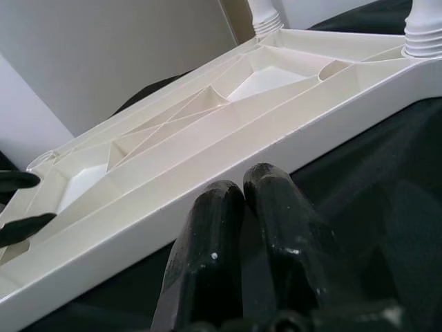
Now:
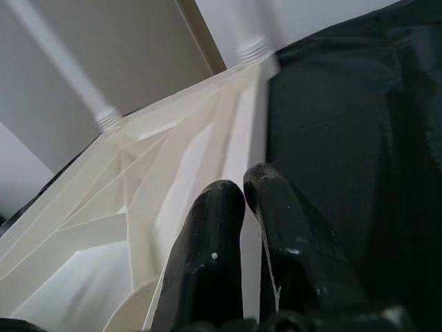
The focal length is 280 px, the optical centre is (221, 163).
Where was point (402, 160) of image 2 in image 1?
out of view
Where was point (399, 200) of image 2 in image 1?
out of view
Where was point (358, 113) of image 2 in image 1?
hidden
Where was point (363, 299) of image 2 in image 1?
on the gripper
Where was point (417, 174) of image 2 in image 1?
out of view
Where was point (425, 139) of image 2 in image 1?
out of view
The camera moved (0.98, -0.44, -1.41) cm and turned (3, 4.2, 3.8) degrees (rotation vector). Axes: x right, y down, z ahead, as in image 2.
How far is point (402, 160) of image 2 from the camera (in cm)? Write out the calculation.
Match in image 1: out of view, so can't triangulate
Depth ≈ 19.1 cm
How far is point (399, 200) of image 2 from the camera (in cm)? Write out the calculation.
Match in image 1: out of view, so can't triangulate
Depth ≈ 16.6 cm
